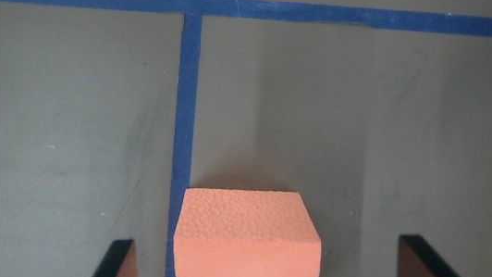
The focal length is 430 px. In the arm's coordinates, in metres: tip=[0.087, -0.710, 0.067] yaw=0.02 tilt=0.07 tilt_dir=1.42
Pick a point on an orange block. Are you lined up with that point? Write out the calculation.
Orange block: pixel (247, 245)
Going straight down, the gripper lands at: (261, 231)
Error right in the image ≈ -0.006 m
Error up in the image ≈ -0.003 m
Image right, in the arm's axes = (cos(yaw), sin(yaw)) = (cos(0.02), sin(0.02)) = (1.000, 0.020)
Image up, in the arm's axes = (-sin(yaw), cos(yaw)) = (-0.020, 1.000)
Move = error right × image right + error up × image up = -0.006 × (1.000, 0.020) + (-0.003) × (-0.020, 1.000) = (-0.006, -0.003) m
Target = tip + move = (0.087, -0.710) + (-0.006, -0.003) = (0.081, -0.713) m
Length of the move = √((-0.006)² + (-0.003)²) = 0.007 m
Lined up (within 0.02 m)? 0.007 < 0.02, so yes
